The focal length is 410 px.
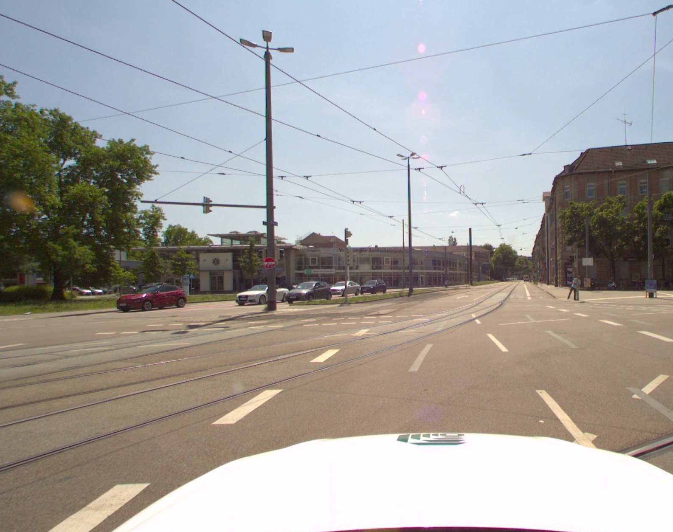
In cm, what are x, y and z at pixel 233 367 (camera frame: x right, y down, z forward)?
(-174, 181, 792)

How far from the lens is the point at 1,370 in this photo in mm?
8839

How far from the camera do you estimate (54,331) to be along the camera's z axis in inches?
612

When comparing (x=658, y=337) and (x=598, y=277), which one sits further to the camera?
(x=598, y=277)

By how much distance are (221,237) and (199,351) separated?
73573mm

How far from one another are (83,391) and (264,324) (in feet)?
29.2

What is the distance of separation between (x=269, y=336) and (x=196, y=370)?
4.44 meters

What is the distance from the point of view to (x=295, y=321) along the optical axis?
54.6ft

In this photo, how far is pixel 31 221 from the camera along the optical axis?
4271cm

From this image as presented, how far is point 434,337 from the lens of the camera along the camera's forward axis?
1034cm

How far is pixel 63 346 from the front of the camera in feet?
39.0

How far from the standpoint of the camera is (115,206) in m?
46.1

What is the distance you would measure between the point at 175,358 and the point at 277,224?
14.2 metres

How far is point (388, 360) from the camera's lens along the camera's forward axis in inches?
299

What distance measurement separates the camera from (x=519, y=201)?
20800 mm

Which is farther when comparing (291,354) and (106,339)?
(106,339)

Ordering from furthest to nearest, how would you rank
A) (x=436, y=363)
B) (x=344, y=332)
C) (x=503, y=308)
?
(x=503, y=308)
(x=344, y=332)
(x=436, y=363)

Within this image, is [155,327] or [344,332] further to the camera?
[155,327]

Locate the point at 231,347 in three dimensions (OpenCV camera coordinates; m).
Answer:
(-2.30, 1.89, 10.33)

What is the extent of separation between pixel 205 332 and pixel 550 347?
10257 mm

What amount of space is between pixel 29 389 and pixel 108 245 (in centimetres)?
4829

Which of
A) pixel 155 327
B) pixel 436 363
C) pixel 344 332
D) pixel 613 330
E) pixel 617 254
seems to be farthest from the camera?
pixel 617 254

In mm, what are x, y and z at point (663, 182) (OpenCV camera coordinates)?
(42155, -10794, 45769)
